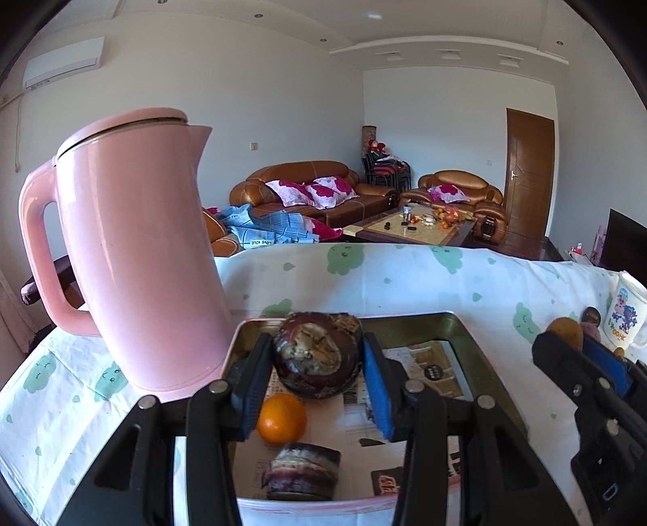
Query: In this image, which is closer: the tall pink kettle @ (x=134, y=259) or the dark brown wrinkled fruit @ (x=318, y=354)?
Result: That would be the dark brown wrinkled fruit.
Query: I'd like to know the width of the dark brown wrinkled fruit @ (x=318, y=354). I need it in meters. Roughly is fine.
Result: It's about 0.04 m across.
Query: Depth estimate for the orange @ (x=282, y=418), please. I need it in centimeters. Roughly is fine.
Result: It's about 14 cm away.
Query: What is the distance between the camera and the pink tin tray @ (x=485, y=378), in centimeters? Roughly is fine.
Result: 15 cm.
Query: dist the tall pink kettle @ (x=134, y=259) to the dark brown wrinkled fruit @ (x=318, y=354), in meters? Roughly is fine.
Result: Around 0.14 m, point to point.
